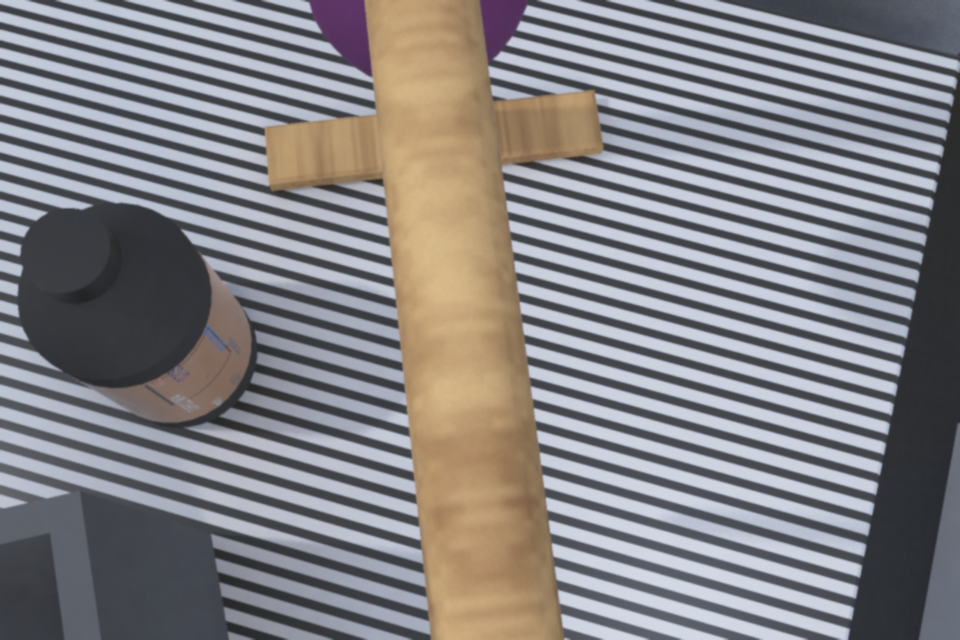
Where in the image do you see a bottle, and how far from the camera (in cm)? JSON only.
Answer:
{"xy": [134, 313], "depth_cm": 40.6}

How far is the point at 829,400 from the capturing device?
52.4cm

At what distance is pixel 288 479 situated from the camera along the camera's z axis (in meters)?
0.516

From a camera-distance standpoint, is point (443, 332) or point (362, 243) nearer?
point (443, 332)

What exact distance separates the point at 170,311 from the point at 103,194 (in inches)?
6.41

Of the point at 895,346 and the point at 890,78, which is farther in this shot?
the point at 890,78

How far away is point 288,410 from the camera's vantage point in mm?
524

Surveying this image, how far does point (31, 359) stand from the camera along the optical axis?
531 mm

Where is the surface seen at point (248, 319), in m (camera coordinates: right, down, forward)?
(-0.106, 0.000, 0.526)

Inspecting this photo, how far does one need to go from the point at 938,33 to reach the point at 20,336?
0.488 meters

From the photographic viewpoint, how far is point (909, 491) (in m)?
1.210

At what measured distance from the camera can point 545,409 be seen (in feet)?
1.717

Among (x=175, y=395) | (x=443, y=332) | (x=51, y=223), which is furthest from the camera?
(x=175, y=395)

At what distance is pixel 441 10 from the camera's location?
0.203m

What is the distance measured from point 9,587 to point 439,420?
326 millimetres

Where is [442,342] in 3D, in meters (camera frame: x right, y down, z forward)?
(-0.006, 0.004, 0.187)

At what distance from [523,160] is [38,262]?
0.245 metres

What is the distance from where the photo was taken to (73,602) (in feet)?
1.107
